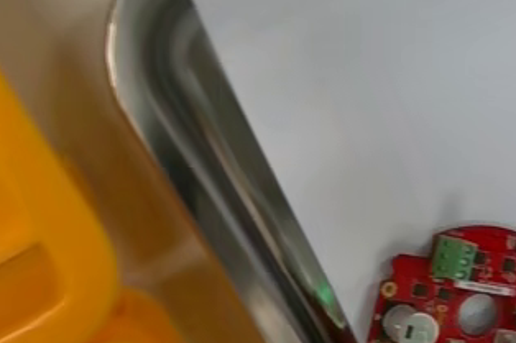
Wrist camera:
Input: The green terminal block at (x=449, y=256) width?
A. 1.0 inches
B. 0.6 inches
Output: B
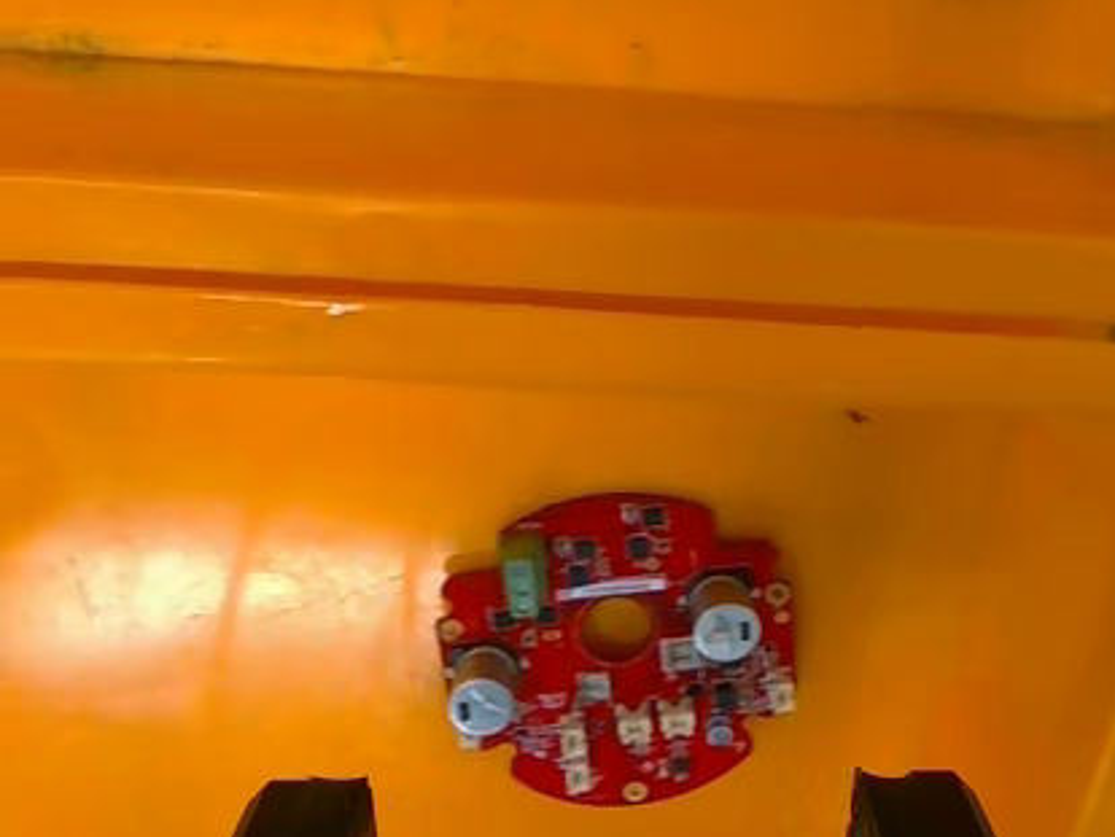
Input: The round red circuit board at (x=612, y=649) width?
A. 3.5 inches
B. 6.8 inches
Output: A
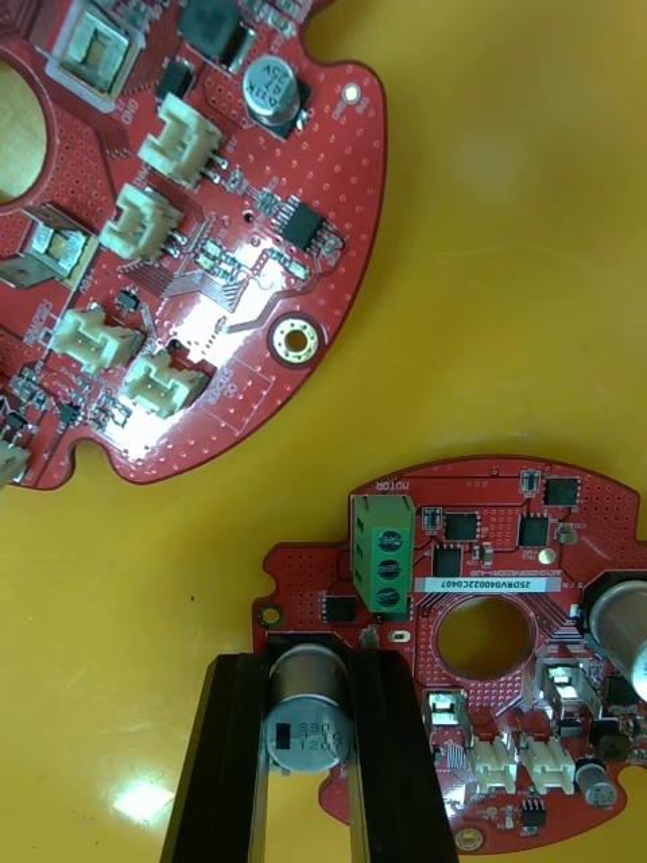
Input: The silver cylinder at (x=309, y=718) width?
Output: 0.5 inches.
